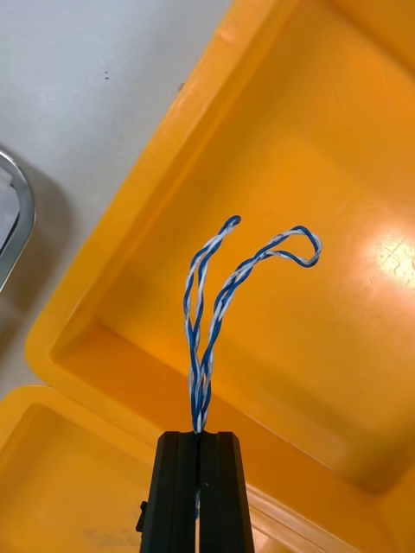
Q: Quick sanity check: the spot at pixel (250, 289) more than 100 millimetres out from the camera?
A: yes
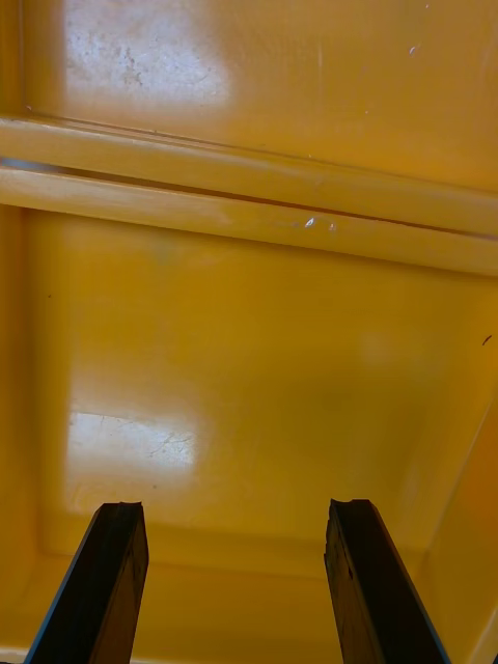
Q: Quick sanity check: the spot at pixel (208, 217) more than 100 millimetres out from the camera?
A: yes
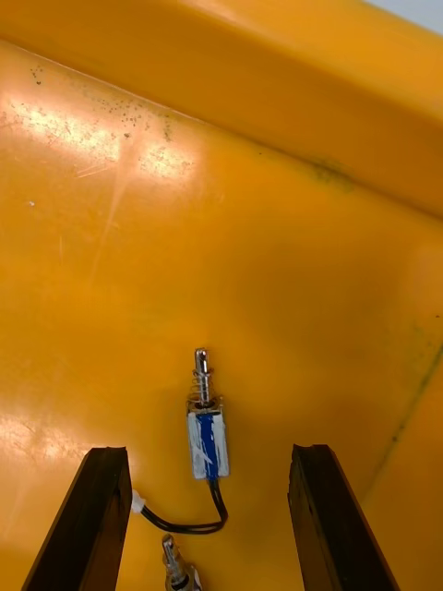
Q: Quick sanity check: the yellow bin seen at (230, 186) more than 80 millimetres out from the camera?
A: yes
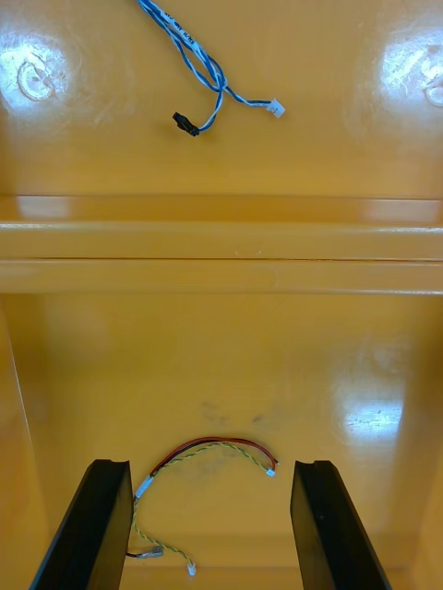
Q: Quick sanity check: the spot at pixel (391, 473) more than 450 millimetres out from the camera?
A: no
